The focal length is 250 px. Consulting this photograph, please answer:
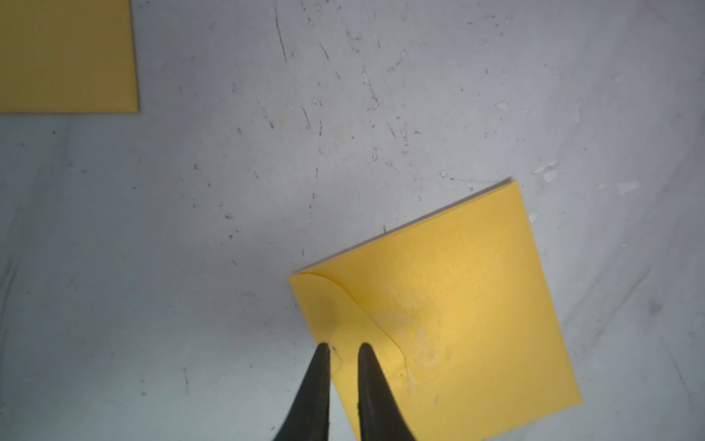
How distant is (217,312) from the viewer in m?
0.117

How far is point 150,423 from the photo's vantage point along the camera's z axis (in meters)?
0.124

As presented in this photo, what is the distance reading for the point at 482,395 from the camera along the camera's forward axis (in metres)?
0.122

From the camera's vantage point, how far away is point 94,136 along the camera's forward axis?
0.108 m

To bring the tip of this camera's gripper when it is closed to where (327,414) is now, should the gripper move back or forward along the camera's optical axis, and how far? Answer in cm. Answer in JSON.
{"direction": "back", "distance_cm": 1.9}

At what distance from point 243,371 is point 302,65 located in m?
0.135

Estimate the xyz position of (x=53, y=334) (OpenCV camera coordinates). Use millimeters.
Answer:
(-141, 53, 119)

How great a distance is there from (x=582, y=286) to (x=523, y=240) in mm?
36

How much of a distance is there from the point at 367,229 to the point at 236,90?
0.080m

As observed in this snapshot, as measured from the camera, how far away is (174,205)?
11.2cm

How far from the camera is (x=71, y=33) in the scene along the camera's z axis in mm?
103

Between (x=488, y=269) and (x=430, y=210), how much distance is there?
0.124 feet

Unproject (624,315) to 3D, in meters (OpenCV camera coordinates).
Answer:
(0.133, 0.044, 0.118)

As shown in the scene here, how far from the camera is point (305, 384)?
74 millimetres

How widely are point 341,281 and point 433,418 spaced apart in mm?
80

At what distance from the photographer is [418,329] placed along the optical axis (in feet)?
0.369

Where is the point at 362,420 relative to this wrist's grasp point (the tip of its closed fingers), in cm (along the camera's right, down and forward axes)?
(0.5, 1.2, -1.4)

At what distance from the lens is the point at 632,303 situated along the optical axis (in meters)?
0.117

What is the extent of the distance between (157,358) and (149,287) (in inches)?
1.32

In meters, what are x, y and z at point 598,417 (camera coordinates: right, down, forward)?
(0.127, 0.094, 0.124)

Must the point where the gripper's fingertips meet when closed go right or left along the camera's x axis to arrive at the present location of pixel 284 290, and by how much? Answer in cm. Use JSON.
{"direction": "left", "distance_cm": 2.9}

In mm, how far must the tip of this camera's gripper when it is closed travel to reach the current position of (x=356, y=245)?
43
